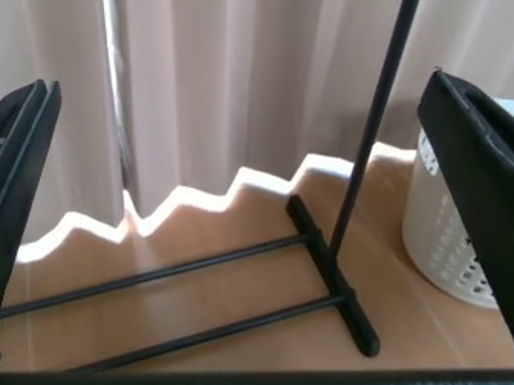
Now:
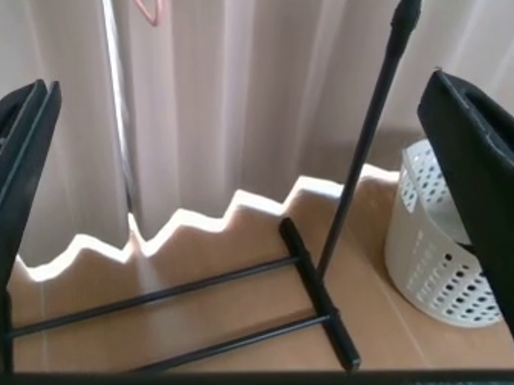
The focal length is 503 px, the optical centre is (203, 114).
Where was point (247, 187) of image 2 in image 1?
[251, 164]
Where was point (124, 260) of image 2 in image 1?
[118, 240]
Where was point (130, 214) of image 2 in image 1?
[126, 193]
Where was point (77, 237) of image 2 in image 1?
[67, 215]
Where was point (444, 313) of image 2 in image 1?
[471, 292]
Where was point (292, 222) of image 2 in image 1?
[301, 199]
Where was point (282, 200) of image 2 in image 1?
[289, 178]
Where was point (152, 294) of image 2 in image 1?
[148, 274]
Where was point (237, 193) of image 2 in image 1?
[241, 170]
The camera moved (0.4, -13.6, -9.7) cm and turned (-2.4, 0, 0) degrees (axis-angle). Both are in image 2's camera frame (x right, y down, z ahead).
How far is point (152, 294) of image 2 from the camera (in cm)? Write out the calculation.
Match in image 1: (148, 274)
Lens distortion: small
With the camera's turn undone = (148, 274) rotated by (2.4, 0, 0) degrees = (149, 251)
Parallax in y = 251 − 294 = -43 px
Pixels from centre = 251 − 114 = 137 px
Depth = (focal length × move down − pixels from centre × move ahead) / parallax = (503 × (-13.6) − 137 × (-9.7)) / (-43) = (-6840.8 − (-1328.9)) / (-43) = -5511.9 / (-43) = 128.2 cm
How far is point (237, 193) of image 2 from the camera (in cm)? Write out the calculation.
Match in image 1: (241, 170)
Lens distortion: small
With the camera's turn undone = (241, 170) rotated by (2.4, 0, 0) degrees = (241, 149)
Parallax in y = 149 − 193 = -44 px
Pixels from centre = 149 − 114 = 35 px
Depth = (focal length × move down − pixels from centre × move ahead) / parallax = (503 × (-13.6) − 35 × (-9.7)) / (-44) = (-6840.8 − (-339.5)) / (-44) = -6501.3 / (-44) = 147.8 cm
